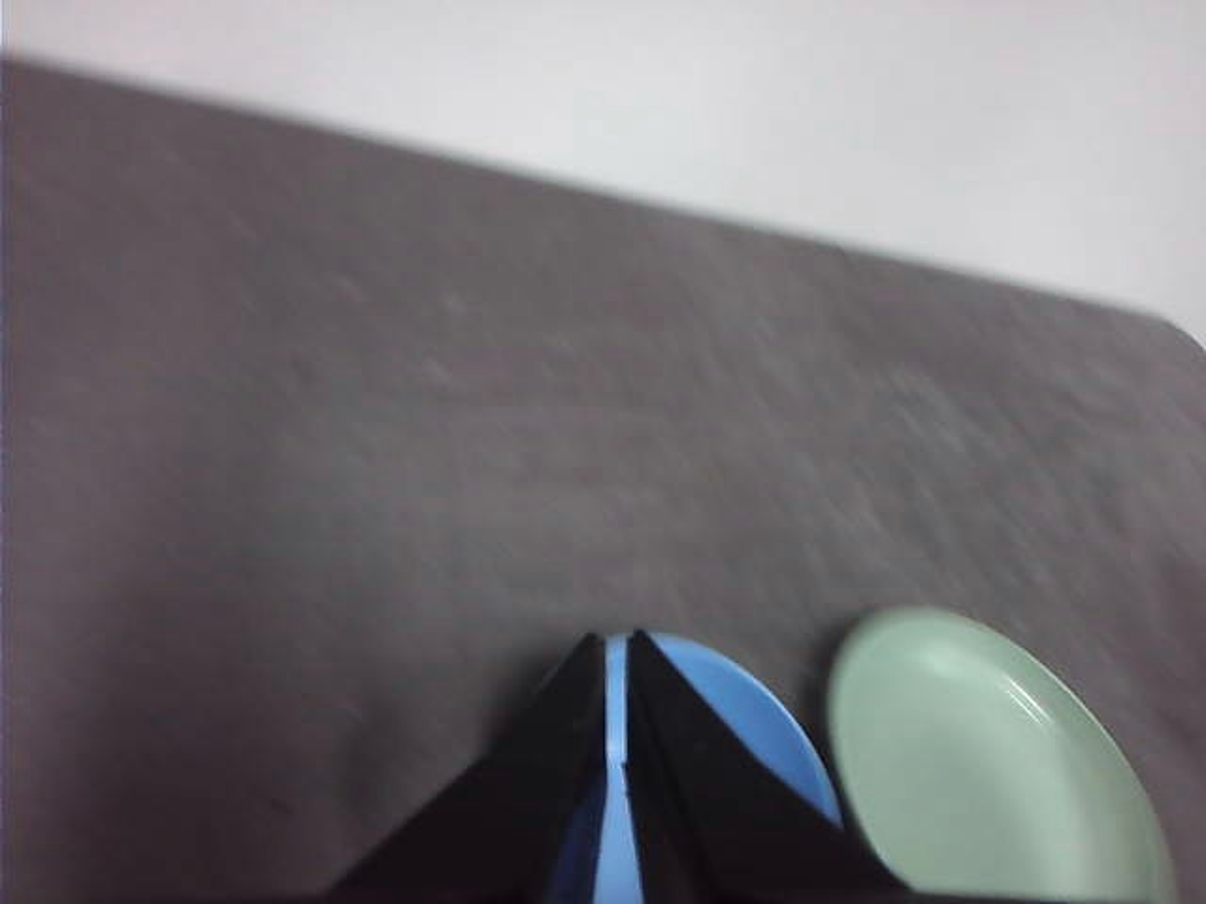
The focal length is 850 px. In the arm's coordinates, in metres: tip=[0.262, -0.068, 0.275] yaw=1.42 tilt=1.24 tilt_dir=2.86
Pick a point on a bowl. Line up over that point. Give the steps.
Bowl: at (754, 724)
Spot straight below the gripper: below the image
Error right in the image ≈ 0.140 m
Error up in the image ≈ 0.136 m
Image right, in the arm's axes = (cos(yaw), sin(yaw)) = (cos(1.42), sin(1.42)) = (0.150, 0.989)
Image up, in the arm's axes = (-sin(yaw), cos(yaw)) = (-0.989, 0.150)
Move = error right * image right + error up * image up = 0.140 * (0.150, 0.989) + 0.136 * (-0.989, 0.150) = (-0.114, 0.159) m
Goal = tip + move = (0.262, -0.068) + (-0.114, 0.159) = (0.148, 0.091) m
Distance to move = sqrt((-0.114)^2 + 0.159^2) = 0.196 m
Lined up before the move (within 0.02 m)? 0.196 >= 0.02, so no
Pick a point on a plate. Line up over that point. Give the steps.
Plate: at (990, 763)
Spot straight below the gripper: below the image
Error right in the image ≈ 0.309 m
Error up in the image ≈ 0.170 m
Image right, in the arm's axes = (cos(yaw), sin(yaw)) = (cos(1.42), sin(1.42)) = (0.150, 0.989)
Image up, in the arm's axes = (-sin(yaw), cos(yaw)) = (-0.989, 0.150)
Move = error right * image right + error up * image up = 0.309 * (0.150, 0.989) + 0.170 * (-0.989, 0.150) = (-0.122, 0.331) m
Goal = tip + move = (0.262, -0.068) + (-0.122, 0.331) = (0.140, 0.263) m
Distance to move = sqrt((-0.122)^2 + 0.331^2) = 0.353 m
Lined up before the move (within 0.02 m)? 0.353 >= 0.02, so no
